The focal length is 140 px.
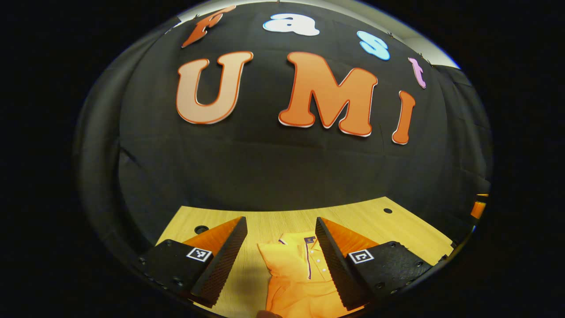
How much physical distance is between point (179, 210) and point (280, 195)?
16.91 inches

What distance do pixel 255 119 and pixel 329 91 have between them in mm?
267

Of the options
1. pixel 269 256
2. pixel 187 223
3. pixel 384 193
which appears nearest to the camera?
pixel 269 256

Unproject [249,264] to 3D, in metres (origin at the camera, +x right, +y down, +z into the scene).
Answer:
(-0.085, 0.301, 0.269)

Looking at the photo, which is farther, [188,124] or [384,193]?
[384,193]

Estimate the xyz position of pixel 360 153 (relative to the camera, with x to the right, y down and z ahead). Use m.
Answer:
(0.311, -0.040, 0.498)

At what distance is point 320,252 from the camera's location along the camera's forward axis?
319mm

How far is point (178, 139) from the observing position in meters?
0.40

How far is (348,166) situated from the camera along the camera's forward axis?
0.52m

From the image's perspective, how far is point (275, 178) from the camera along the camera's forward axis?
502 mm

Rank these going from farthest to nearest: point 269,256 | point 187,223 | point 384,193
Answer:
1. point 384,193
2. point 187,223
3. point 269,256

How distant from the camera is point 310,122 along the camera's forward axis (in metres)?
0.43

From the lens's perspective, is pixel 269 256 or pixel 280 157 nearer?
pixel 269 256

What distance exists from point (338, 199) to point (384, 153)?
0.32m

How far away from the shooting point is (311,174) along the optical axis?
0.52 m

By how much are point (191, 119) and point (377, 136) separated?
2.283 feet

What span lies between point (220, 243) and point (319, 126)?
453 mm

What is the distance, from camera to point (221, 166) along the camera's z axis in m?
0.46

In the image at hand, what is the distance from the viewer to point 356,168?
525mm

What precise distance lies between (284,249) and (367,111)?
60.1 centimetres

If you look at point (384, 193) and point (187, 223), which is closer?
point (187, 223)

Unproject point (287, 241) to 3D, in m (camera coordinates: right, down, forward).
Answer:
(0.017, 0.274, 0.373)

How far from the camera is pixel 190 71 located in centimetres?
31.2
